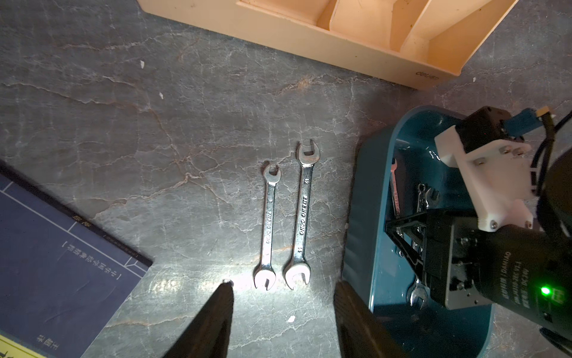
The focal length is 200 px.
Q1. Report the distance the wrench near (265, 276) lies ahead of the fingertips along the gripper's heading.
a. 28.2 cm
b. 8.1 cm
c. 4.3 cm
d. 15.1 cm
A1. b

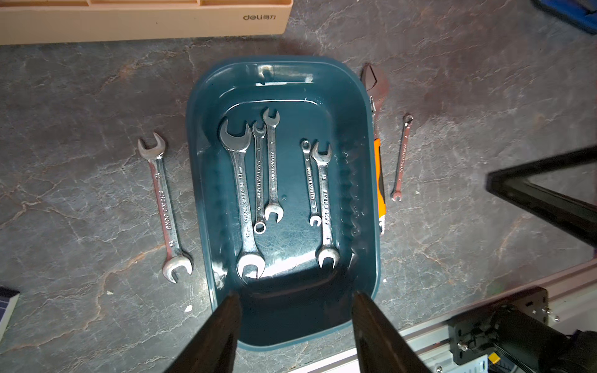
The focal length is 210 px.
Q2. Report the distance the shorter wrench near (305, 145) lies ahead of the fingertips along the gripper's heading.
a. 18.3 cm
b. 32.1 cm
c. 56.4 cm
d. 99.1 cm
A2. a

